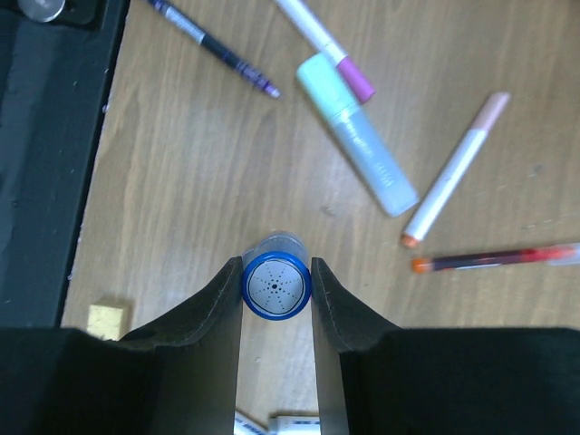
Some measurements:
Q1. For pixel (350, 262) and pixel (387, 411), which is farther from the camera?
A1. pixel (350, 262)

Q2. Could you estimate how far pixel (546, 140) is from the camera?
A2. about 25.2cm

Q3. How far from the camera would you say pixel (115, 221) is?
A3. about 24.3cm

Q4. Can you measure pixel (257, 258) to pixel (546, 140)?
A4. about 24.2cm

Q5. What's the distance from my viewpoint to pixel (257, 258)?
A5. about 12.8cm

Q6. camera to pixel (403, 211) distance pls
A6. about 23.8cm

Q7. Distance of pixel (403, 211) relative to pixel (376, 226)?
A7. about 2.2cm

Q8. Find the real distance, not the image one, between pixel (387, 411) and pixel (115, 221).
A8. about 25.0cm

